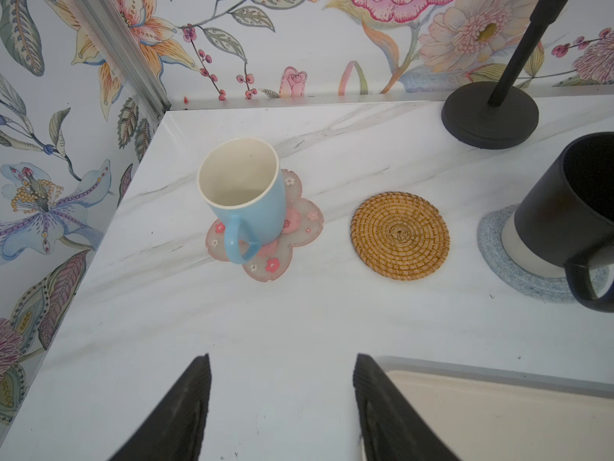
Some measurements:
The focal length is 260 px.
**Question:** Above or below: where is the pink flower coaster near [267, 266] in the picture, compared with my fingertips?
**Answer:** above

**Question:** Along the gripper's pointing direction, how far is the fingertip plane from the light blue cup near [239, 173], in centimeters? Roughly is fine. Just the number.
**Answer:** 23

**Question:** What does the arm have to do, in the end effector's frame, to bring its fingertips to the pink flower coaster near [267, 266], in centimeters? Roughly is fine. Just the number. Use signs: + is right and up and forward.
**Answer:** [-1, -10, 20]

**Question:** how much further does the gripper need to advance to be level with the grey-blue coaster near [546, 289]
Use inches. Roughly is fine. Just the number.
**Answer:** 5

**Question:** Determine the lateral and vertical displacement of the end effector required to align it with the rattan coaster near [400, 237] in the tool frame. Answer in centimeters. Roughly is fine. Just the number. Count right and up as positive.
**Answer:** [14, -6]

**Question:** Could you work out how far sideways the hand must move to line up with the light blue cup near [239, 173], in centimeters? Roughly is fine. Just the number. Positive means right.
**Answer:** -5

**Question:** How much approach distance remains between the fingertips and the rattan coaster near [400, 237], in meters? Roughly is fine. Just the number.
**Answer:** 0.20

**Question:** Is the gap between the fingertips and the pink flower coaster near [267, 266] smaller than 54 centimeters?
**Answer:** yes

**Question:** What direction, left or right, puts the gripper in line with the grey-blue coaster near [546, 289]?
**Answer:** right

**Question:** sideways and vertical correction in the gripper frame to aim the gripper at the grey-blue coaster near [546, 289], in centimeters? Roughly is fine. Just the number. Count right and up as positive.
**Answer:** [26, -8]

